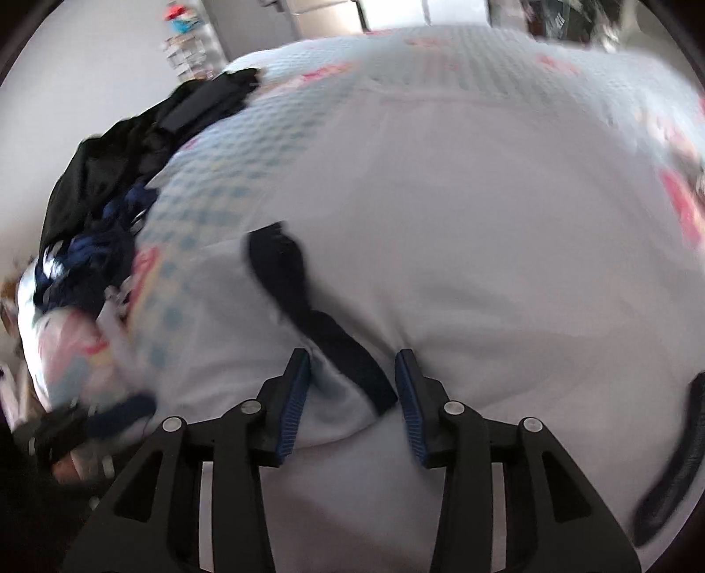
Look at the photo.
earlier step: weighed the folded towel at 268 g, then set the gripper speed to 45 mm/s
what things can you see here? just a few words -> white garment, checkered bedding, dark cloth, gripper fingers
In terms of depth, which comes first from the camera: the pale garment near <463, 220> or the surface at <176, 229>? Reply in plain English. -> The pale garment near <463, 220> is closer to the camera.
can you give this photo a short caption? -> a robot gripper reaches over a white garment with black trim spread out on patterned bedding.
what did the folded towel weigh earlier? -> the folded towel weighed 268 g.
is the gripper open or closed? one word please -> open
